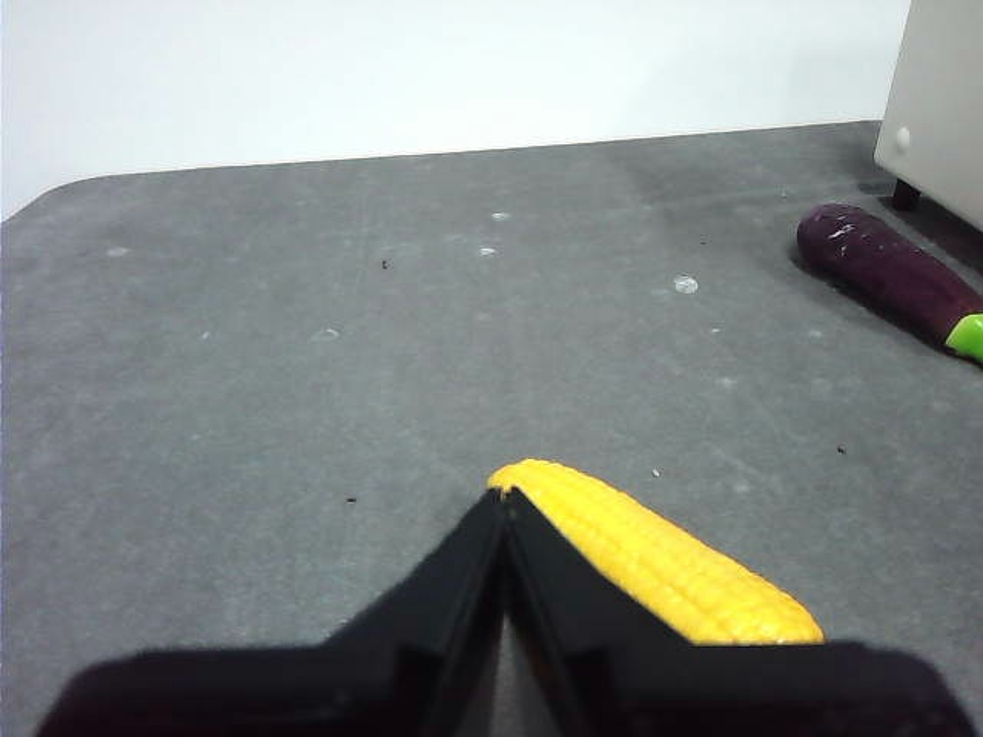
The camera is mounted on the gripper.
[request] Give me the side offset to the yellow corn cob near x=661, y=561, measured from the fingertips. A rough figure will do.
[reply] The off-center distance of the yellow corn cob near x=661, y=561 from the gripper centerline is 2 in right.
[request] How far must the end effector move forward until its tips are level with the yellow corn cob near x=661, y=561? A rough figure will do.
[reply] The approach depth from the fingertips to the yellow corn cob near x=661, y=561 is about 3 in.
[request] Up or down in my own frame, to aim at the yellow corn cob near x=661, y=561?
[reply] The gripper, to aim squarely at the yellow corn cob near x=661, y=561, must move in the image down.
